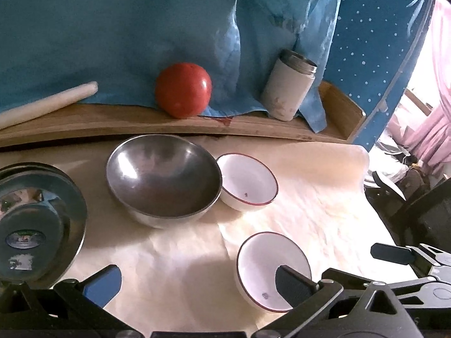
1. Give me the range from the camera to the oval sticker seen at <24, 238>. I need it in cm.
20.1
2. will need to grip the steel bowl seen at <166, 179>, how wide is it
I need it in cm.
11.6
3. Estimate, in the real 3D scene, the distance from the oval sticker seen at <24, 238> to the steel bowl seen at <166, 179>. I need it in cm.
17.3
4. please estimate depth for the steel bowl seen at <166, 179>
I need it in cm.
27.5
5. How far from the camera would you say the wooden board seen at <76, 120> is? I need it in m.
0.243
